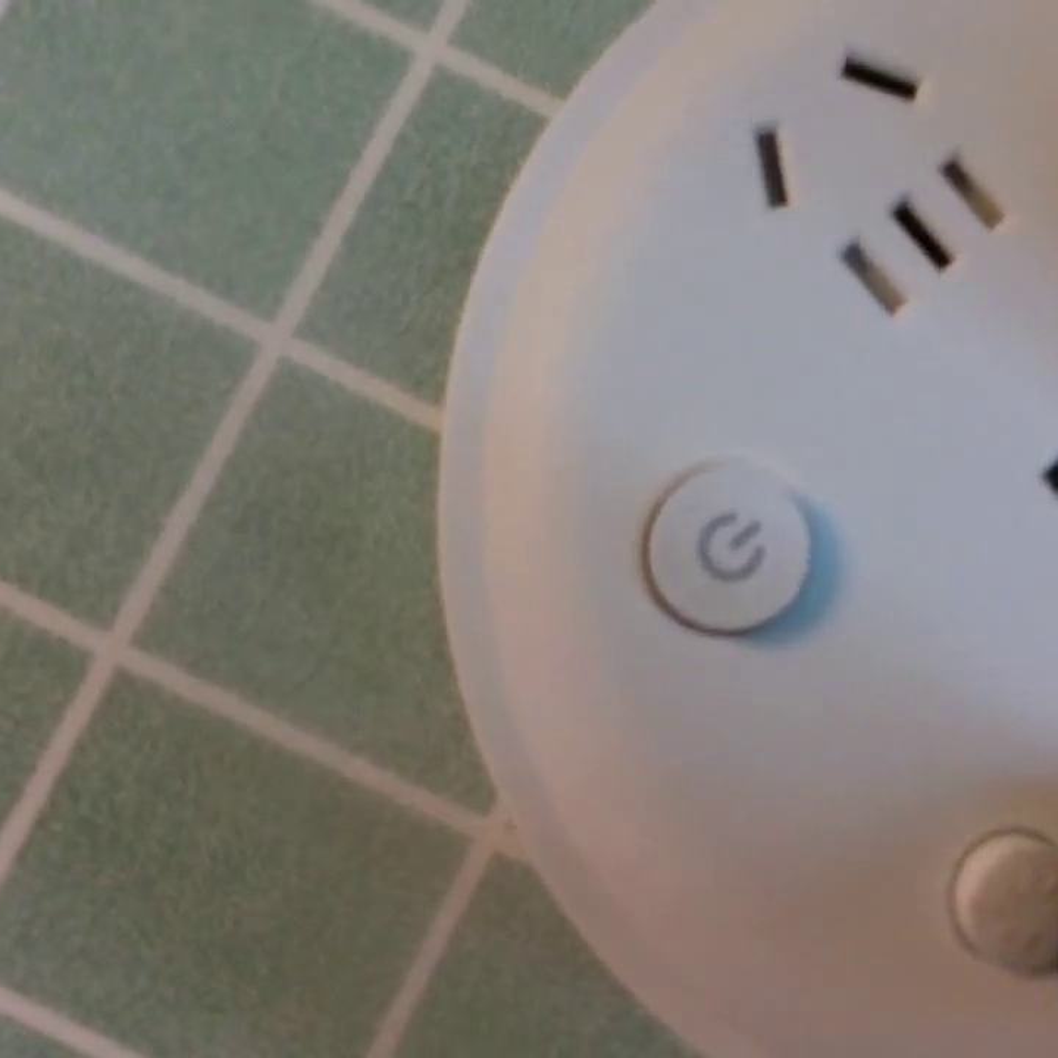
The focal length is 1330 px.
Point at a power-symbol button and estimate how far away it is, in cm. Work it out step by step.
Location: (726, 545)
Edge pixels: (728, 463), (728, 634)
Apparent size = 634 - 463 = 171 px
Physical size ≈ 1.6 cm
Depth = focal length · physical size / apparent size = 1330 · 1.6 / 171 = 12.4 cm
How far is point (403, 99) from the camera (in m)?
0.15
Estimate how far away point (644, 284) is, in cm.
12.5
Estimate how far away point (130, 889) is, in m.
0.15
